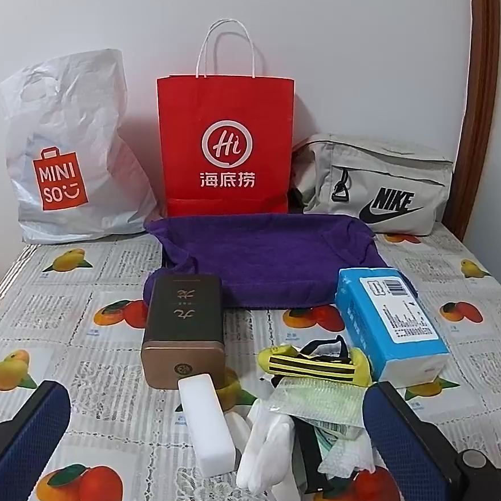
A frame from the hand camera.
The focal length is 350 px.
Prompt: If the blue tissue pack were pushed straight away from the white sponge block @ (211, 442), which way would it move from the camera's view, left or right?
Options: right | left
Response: right

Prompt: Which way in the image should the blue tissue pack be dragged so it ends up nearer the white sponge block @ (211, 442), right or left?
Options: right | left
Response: left

